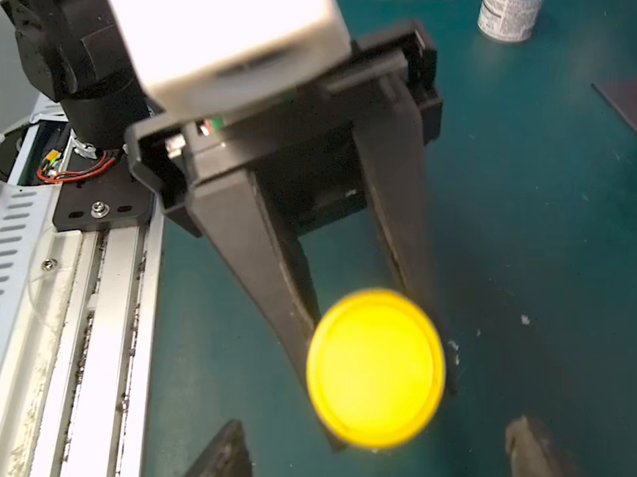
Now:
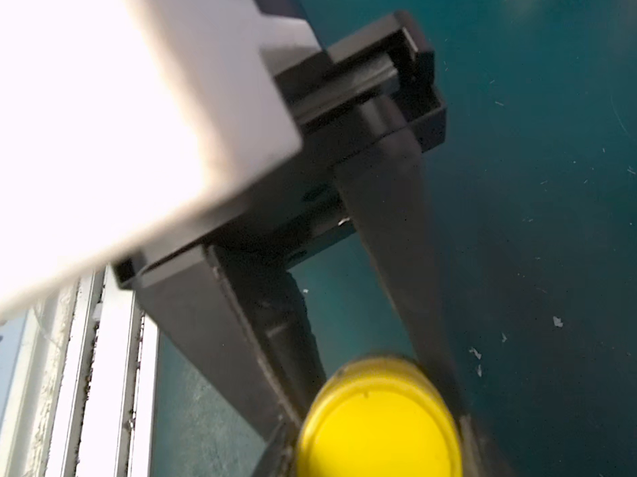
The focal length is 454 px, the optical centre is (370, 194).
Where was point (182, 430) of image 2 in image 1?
[176, 410]
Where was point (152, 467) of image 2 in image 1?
[145, 444]
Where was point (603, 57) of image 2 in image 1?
[558, 105]
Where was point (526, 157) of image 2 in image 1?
[495, 181]
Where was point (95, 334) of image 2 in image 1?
[90, 322]
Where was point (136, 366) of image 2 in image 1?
[130, 353]
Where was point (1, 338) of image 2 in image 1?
out of view
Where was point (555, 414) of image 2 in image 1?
[524, 398]
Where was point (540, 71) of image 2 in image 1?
[505, 113]
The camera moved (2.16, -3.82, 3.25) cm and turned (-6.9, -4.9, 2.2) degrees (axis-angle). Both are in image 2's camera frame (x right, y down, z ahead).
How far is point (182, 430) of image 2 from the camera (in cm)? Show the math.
In image 1: (176, 410)
Lens distortion: small, but non-square pixels can throw off triangulation
Depth ≈ 27.3 cm
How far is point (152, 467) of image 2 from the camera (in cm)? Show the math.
In image 1: (145, 444)
Lens distortion: small, but non-square pixels can throw off triangulation
Depth ≈ 26.3 cm
